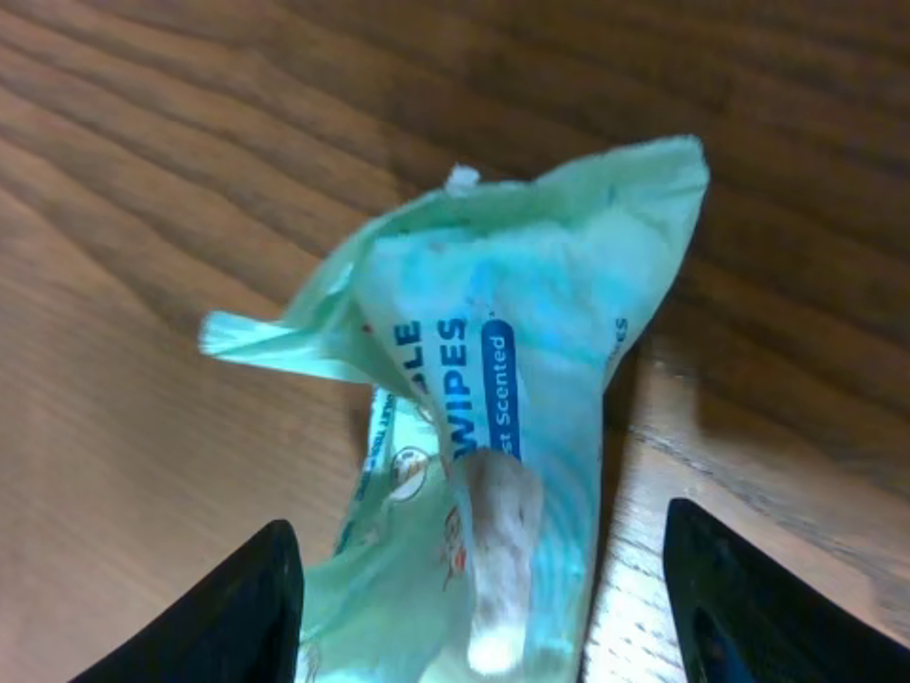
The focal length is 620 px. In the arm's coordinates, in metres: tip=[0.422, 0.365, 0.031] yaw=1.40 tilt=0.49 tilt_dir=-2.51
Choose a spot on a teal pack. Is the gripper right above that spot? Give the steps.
Teal pack: pixel (476, 306)
Going straight down, the gripper lands at: (463, 565)
Offset right in the image ~ 0.005 m
Offset up in the image ~ 0.040 m
Image right, in the arm's axes = (cos(yaw), sin(yaw)) = (cos(1.40), sin(1.40)) = (0.170, 0.985)
Image up, in the arm's axes = (-sin(yaw), cos(yaw)) = (-0.985, 0.170)
Move = offset right * image right + offset up * image up = 0.005 * (0.170, 0.985) + 0.040 * (-0.985, 0.170) = (-0.039, 0.012) m
Target = tip + move = (0.422, 0.365) + (-0.039, 0.012) = (0.383, 0.377) m
Distance to move = sqrt((-0.039)**2 + 0.012**2) = 0.041 m
Lined up (within 0.02 m)? 0.041 >= 0.02, so no
